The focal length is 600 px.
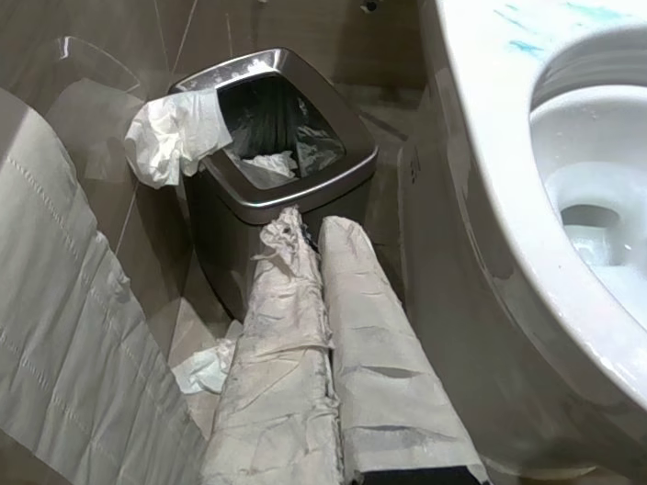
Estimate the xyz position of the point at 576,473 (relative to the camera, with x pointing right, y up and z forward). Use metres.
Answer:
(0.299, -0.276, 0.738)

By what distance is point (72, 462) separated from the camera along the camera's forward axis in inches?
9.94

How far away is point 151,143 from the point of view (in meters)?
0.592

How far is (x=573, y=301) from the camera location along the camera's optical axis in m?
0.402

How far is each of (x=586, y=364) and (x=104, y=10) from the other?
451mm

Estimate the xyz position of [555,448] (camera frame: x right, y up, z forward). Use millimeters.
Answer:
(257, -232, 694)

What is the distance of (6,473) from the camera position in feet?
1.205

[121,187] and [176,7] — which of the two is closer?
[121,187]

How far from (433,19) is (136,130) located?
0.982ft

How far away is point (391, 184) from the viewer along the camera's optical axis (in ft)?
3.404

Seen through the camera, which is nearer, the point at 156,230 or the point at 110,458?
the point at 110,458

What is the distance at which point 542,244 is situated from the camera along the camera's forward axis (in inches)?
16.83

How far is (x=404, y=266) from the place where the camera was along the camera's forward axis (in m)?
0.918

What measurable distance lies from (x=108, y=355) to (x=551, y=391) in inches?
12.80

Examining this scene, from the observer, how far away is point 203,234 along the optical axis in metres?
0.724

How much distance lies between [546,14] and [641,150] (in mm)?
181

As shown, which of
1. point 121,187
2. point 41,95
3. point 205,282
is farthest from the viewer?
point 205,282

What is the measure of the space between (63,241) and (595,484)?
2.456 feet

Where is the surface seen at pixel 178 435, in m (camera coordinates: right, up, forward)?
(-0.106, -0.141, 0.423)

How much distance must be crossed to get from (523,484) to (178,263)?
0.531m

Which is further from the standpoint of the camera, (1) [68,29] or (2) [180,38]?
(2) [180,38]

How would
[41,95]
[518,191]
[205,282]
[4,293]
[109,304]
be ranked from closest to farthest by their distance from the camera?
[4,293] < [109,304] < [41,95] < [518,191] < [205,282]

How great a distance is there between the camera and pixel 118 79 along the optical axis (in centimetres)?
53.6
